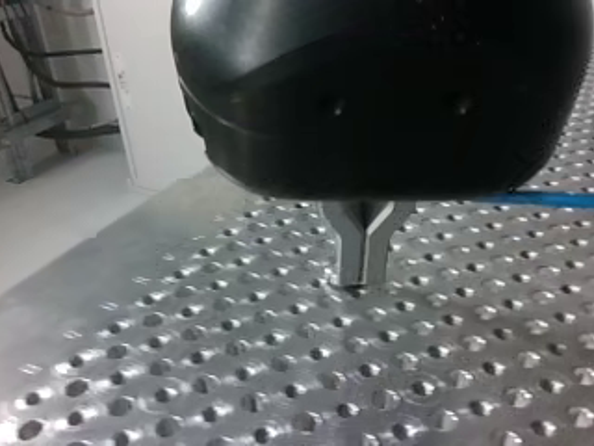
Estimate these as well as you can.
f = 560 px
Estimate the camera's range to the spot at [210, 367]. Round it.

The distance from the camera to the spot at [210, 367] is 21 centimeters.

Which one's further back, the spot at [251, 279] or the spot at [4, 147]?

From the camera's viewpoint, the farther of the spot at [251, 279] and the spot at [4, 147] is the spot at [4, 147].

How much more depth does the spot at [52, 86] have than the spot at [522, 409]? Round it.

The range offset of the spot at [52, 86] beyond the spot at [522, 409] is 178 centimeters.

Guess how far the spot at [142, 164] is from the lens. Round it.

In this image, the depth of the spot at [142, 164] is roughly 174 centimeters.

Estimate depth: the spot at [32, 393]. Round it.

The camera sees the spot at [32, 393] at a depth of 20 centimeters.

